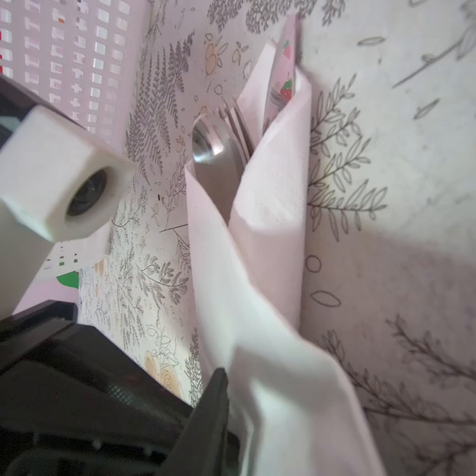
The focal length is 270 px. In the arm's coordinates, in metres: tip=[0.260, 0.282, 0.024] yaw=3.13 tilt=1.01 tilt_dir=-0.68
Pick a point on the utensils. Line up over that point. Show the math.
Utensils: pixel (222, 152)
Where the gripper would land: (253, 384)
Error right in the picture ≈ -0.011 m
Error up in the picture ≈ 0.080 m
Picture right, in the arm's axes = (cos(yaw), sin(yaw)) = (cos(3.13), sin(3.13)) = (-1.000, 0.012)
Picture up, in the arm's axes = (-sin(yaw), cos(yaw)) = (-0.012, -1.000)
Move = error right · picture right + error up · picture up = -0.011 · (-1.000, 0.012) + 0.080 · (-0.012, -1.000) = (0.010, -0.080) m
Target = tip + move = (0.260, 0.282) + (0.010, -0.080) = (0.270, 0.202) m
Length of the move = √(0.010² + (-0.080)²) = 0.081 m
Lined up before moving (within 0.02 m)? 0.081 ≥ 0.02, so no
